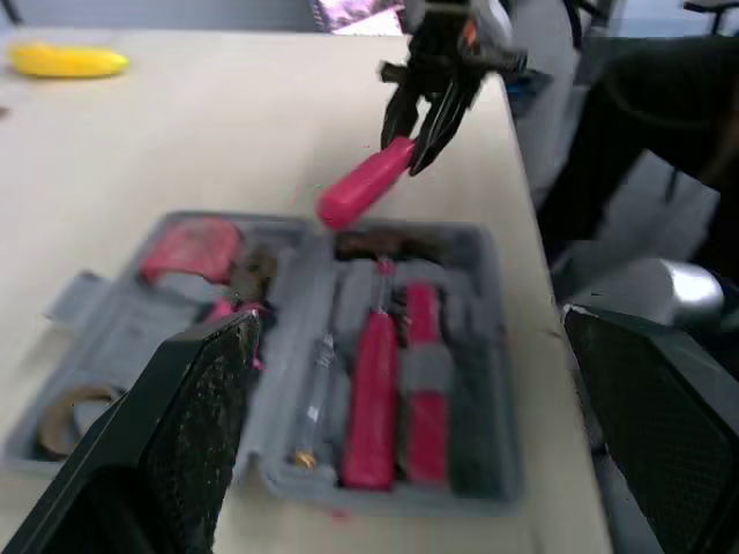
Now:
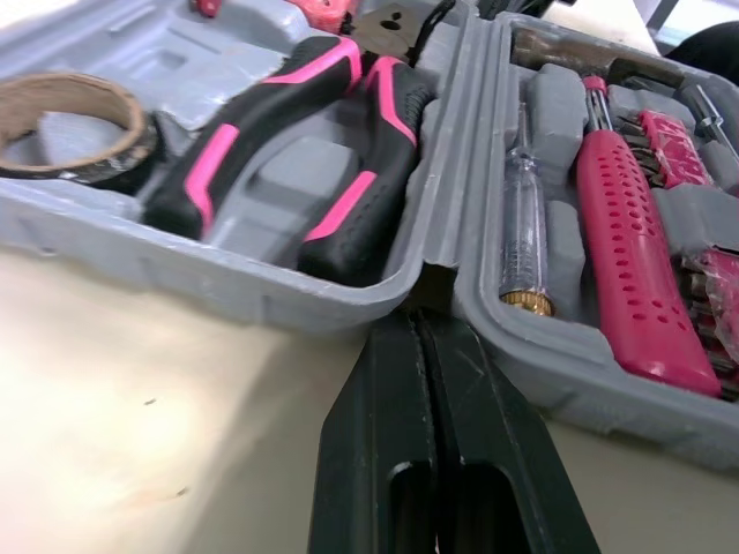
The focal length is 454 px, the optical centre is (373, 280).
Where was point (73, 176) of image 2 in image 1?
hidden
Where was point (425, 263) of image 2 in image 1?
[249, 453]
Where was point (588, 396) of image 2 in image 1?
[323, 500]
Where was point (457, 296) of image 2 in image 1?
[262, 467]
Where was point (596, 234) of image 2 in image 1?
[356, 397]
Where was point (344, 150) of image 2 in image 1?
hidden
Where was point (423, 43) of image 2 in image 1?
[270, 282]
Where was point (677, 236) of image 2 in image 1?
[403, 384]
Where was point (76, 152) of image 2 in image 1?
hidden
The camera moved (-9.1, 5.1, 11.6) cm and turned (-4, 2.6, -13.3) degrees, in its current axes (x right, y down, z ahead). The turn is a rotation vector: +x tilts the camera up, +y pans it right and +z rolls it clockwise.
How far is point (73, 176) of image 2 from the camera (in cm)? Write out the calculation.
In image 1: hidden, so can't triangulate
Estimated depth ≈ 9.2 cm
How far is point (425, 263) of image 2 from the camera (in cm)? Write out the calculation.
In image 1: (249, 453)
Lens distortion: small
With the camera's turn undone = (249, 453) rotated by (4, -2.6, 13.3) degrees = (197, 385)
Shift in x = 197 − 425 = -228 px
Pixels from centre = 197 − 373 = -176 px
Depth = (focal length × move right − pixels from centre × move ahead) ÷ shift = (454 × (-9.1) − (-176) × 11.6) ÷ (-228) = (-4131.4 − (-2041.6)) ÷ (-228) = -2089.8 ÷ (-228) = 9.2 cm
